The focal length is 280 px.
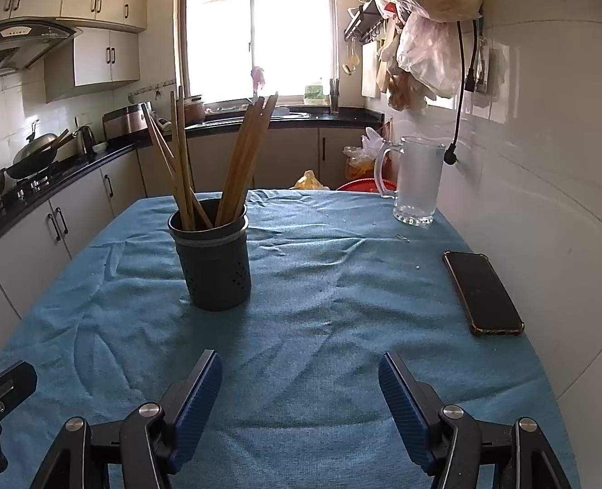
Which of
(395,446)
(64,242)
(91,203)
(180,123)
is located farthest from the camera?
(91,203)

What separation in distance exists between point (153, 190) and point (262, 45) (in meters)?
1.298

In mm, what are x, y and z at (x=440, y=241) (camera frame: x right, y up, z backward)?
(231, 10, -423)

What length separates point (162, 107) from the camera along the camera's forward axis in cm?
177.1

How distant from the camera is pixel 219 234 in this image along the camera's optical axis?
0.247 metres

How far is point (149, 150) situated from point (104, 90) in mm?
888

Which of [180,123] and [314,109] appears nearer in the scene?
[180,123]

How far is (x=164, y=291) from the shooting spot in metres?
0.319

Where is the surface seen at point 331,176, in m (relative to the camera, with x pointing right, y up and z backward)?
(0.166, 0.378, -1.517)

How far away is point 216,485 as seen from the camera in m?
0.133

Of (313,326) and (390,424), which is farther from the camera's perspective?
(313,326)

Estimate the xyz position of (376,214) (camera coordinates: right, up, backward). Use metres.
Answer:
(0.140, 0.059, -0.507)

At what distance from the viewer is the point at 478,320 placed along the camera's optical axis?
0.261 metres

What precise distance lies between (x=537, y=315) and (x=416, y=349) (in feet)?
0.978

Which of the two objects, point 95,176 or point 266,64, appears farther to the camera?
point 266,64

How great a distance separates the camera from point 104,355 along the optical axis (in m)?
0.226

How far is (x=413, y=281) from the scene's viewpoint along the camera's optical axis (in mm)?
335

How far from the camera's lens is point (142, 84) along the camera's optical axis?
1663 millimetres

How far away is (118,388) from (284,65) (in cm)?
212.1

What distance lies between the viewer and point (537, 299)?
13.23 inches

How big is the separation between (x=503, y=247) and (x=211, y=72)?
84.93 inches

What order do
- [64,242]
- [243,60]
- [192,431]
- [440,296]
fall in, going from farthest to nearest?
[243,60], [64,242], [440,296], [192,431]

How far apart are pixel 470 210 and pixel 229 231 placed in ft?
1.902
